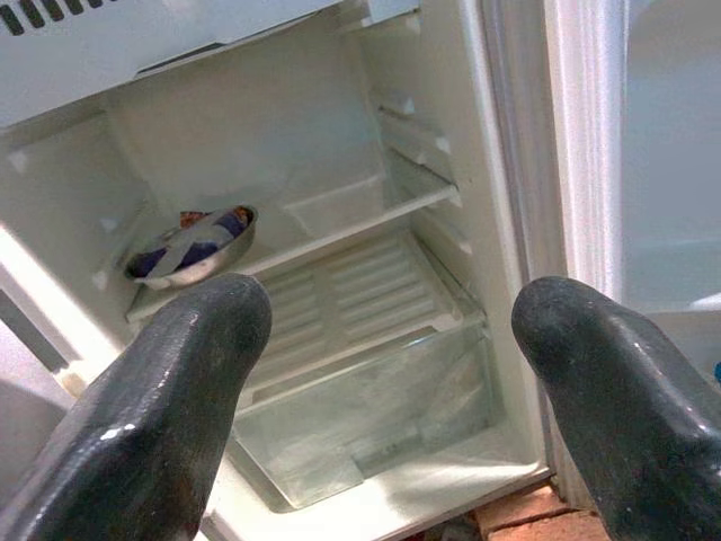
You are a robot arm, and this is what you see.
- Give me the depth of the steel bowl @ <192, 242>. Tell me briefly.
- Looks like 49.8 cm.
- Could you tell me how far apart point <451, 90> and the steel bowl @ <192, 242> really are? Answer in a sentence.
- My estimate is 31.1 cm.
- Is point <614, 309> nearer the camera than point <424, 366> is? Write 1 for yes and 0 for no.
- 1
- what is distance of point <642, 366> to the camera
Tell me briefly.
- Approximately 6.5 cm.
- What's the camera depth reading for point <620, 414>? Tell me briefly.
- About 6.8 cm.
